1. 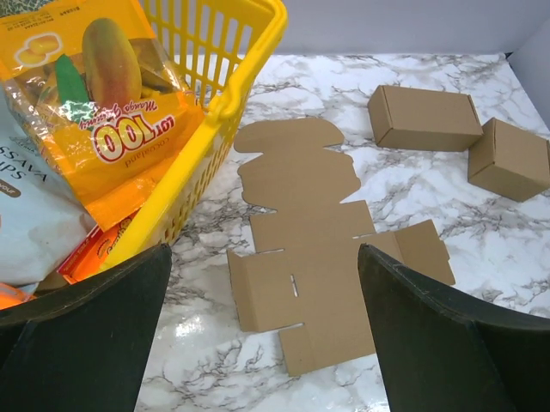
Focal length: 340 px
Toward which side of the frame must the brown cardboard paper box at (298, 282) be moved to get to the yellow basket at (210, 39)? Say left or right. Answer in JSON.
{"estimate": "left"}
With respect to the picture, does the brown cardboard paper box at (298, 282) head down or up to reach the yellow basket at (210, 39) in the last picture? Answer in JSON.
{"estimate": "up"}
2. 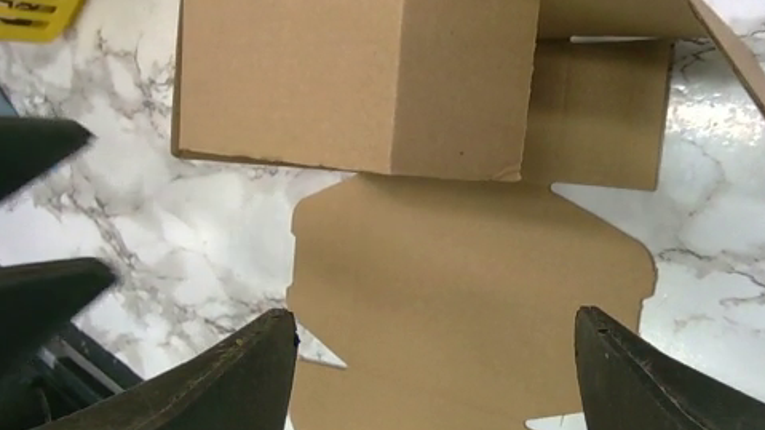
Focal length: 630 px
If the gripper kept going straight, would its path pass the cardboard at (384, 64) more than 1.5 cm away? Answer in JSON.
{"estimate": true}
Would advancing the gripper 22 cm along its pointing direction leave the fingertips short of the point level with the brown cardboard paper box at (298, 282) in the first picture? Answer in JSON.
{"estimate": false}
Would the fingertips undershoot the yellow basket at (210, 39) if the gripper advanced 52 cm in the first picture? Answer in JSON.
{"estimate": false}
